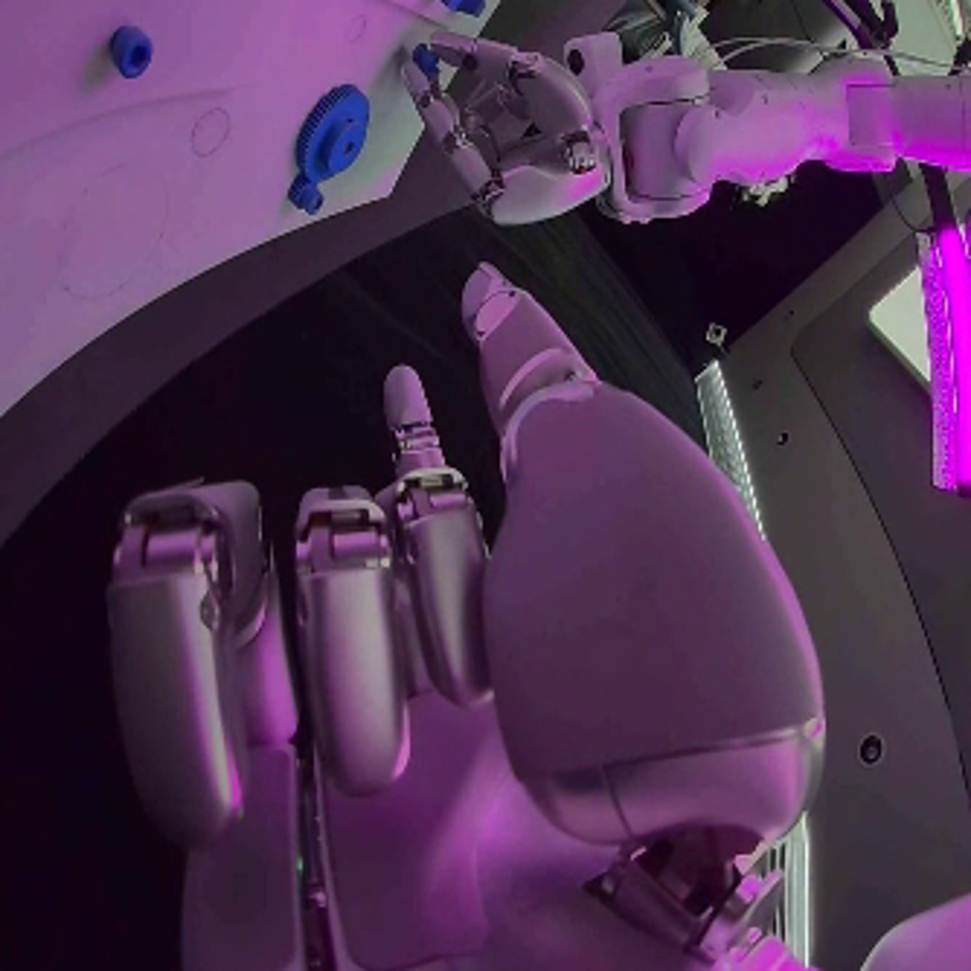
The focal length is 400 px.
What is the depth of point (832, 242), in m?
2.15
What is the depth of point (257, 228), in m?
0.23
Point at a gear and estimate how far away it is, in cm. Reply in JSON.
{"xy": [329, 132], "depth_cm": 21.6}
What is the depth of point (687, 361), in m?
2.66
